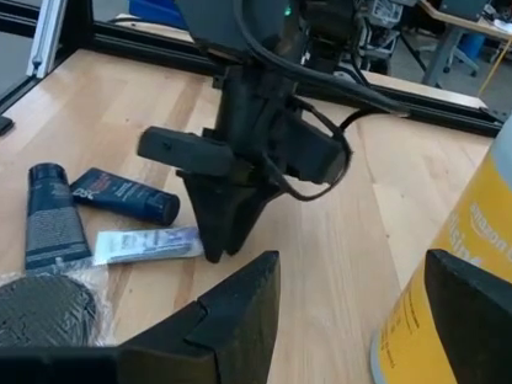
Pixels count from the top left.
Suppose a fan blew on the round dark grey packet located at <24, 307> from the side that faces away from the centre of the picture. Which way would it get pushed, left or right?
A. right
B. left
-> A. right
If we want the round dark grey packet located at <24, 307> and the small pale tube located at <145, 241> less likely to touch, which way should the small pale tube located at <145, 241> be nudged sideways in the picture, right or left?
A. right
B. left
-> A. right
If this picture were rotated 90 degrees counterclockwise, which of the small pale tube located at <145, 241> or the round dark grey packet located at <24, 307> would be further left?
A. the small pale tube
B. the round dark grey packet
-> A. the small pale tube
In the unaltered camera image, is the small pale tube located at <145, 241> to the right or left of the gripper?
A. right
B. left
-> B. left
